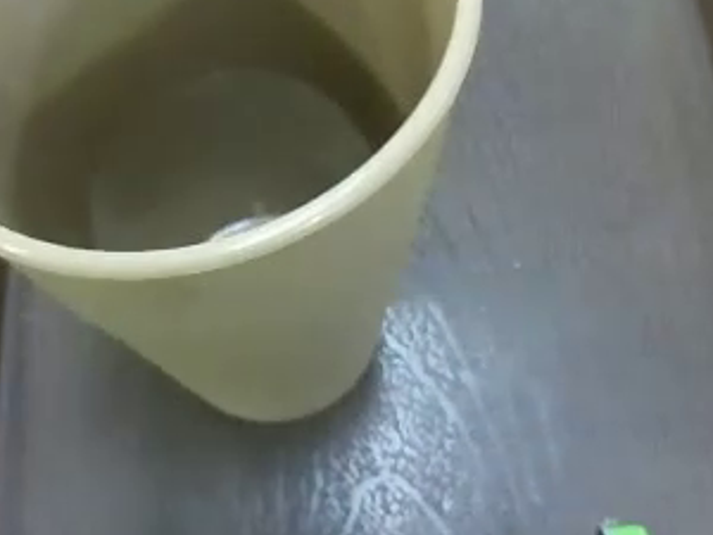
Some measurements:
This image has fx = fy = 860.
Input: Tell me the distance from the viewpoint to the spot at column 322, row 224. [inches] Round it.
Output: Roughly 4 inches.
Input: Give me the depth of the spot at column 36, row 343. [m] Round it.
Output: Depth: 0.26 metres.
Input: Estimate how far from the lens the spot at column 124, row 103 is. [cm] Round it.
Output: It's about 19 centimetres away.
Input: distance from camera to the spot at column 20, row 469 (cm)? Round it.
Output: The depth is 25 centimetres.
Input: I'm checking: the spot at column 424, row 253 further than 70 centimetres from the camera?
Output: No.
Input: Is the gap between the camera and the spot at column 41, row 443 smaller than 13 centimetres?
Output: No.
